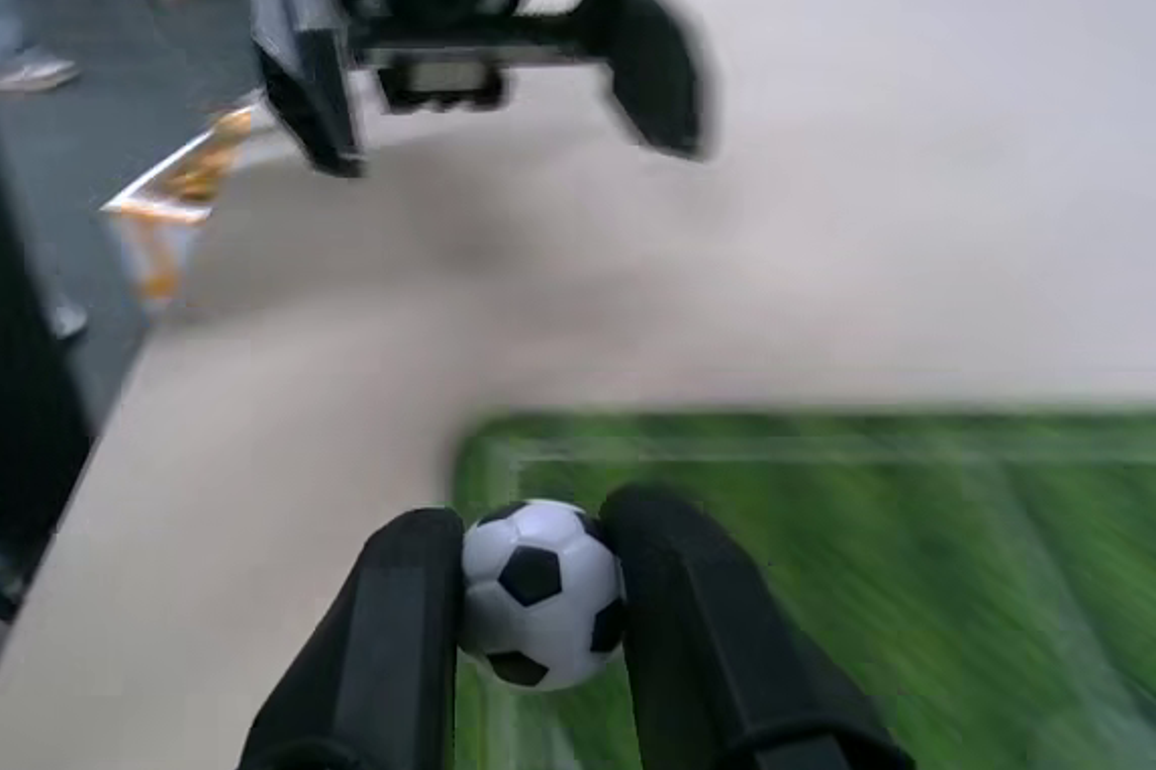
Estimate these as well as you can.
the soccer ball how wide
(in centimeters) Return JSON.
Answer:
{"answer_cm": 1.7}
